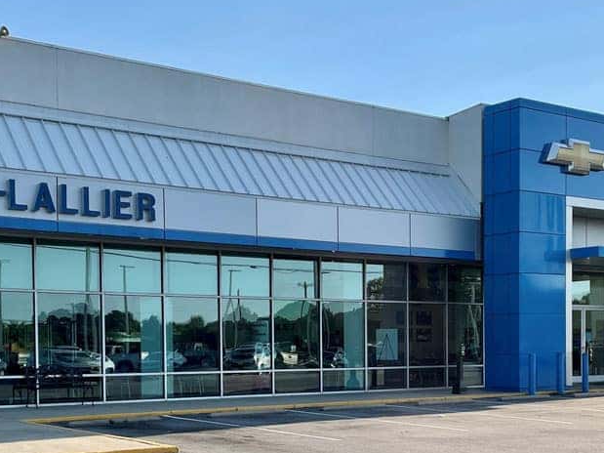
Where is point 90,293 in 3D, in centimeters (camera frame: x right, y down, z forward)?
(-429, 135, 1973)

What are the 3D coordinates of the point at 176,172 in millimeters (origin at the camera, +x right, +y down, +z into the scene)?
(-2651, -1141, 20523)

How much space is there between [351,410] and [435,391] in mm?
4933

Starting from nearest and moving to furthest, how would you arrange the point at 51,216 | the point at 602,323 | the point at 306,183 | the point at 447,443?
the point at 447,443 → the point at 51,216 → the point at 306,183 → the point at 602,323

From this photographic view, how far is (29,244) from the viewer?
19124 mm

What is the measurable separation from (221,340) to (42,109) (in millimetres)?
6251

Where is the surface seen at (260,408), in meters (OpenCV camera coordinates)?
(-0.83, 3.59, 19.16)

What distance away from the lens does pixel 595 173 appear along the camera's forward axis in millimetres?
25358

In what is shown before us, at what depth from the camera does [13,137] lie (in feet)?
62.2

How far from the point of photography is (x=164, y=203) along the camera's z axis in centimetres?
1950

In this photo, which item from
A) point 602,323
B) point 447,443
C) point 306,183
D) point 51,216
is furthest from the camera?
point 602,323

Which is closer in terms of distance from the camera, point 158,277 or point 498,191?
point 158,277

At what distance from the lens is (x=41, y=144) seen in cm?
1918

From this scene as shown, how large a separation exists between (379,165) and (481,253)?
11.4 feet

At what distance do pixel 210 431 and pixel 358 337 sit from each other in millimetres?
8904

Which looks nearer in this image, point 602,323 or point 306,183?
point 306,183

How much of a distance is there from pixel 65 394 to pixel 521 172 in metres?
12.1

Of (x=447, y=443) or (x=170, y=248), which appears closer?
(x=447, y=443)

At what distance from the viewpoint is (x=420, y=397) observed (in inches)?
840

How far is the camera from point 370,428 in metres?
15.8

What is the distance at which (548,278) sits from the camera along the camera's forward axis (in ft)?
79.7

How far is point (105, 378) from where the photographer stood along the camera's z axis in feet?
65.3

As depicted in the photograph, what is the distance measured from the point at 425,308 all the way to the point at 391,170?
3649 mm
